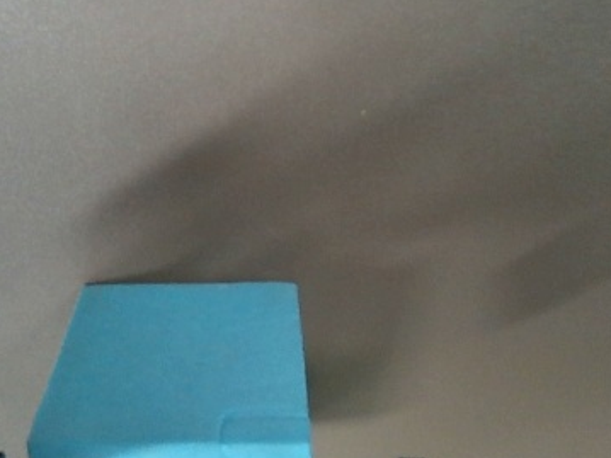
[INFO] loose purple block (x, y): Not in frame
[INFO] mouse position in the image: Not in frame
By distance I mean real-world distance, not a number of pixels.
[INFO] range the spot at (242, 218) to the spot at (34, 291): 64 millimetres
[INFO] est. distance the spot at (324, 80) to the spot at (177, 288): 68 millimetres
[INFO] light blue block position in the image: (179, 441)
